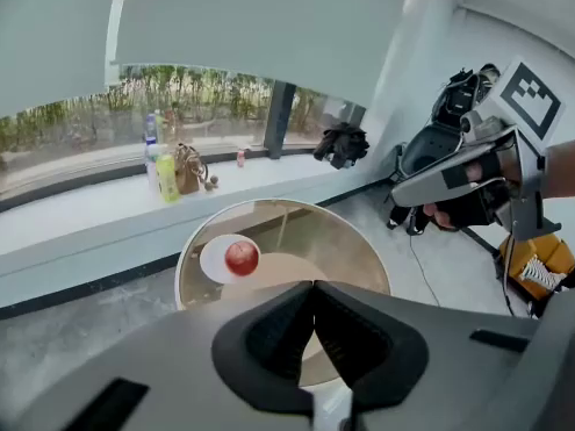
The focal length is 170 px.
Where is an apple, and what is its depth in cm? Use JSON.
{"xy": [243, 257], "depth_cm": 37.4}
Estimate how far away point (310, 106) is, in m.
1.249
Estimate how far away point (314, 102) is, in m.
1.249
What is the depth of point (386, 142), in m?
1.732
